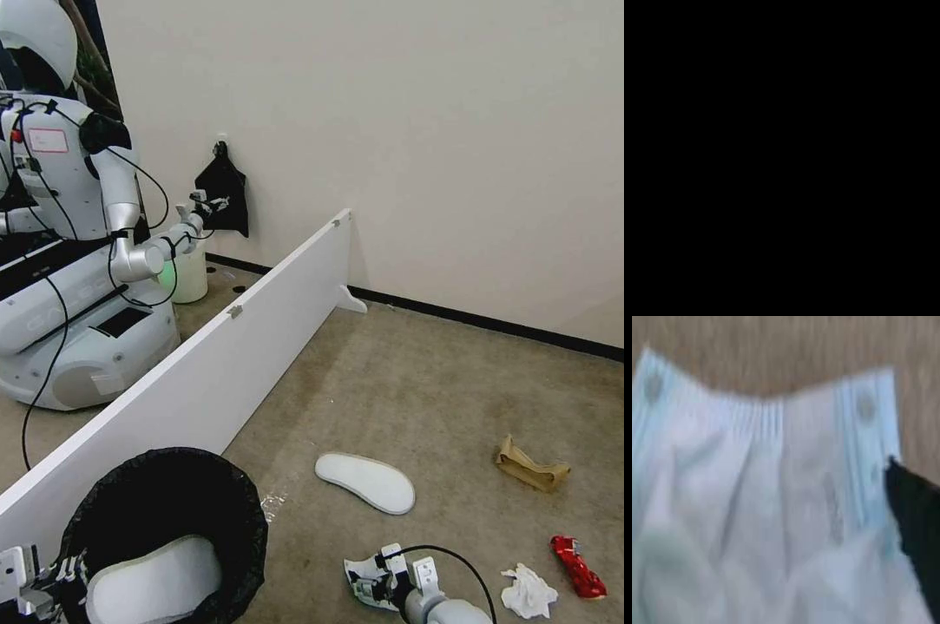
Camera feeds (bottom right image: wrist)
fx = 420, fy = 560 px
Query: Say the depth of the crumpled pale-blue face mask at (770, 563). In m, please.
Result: 0.129 m
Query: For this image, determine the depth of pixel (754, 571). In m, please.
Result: 0.127 m
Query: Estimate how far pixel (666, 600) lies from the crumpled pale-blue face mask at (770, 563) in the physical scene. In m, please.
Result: 0.032 m
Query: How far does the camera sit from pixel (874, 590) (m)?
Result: 0.125 m
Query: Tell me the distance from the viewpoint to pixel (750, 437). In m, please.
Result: 0.141 m
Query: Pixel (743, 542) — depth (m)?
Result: 0.130 m
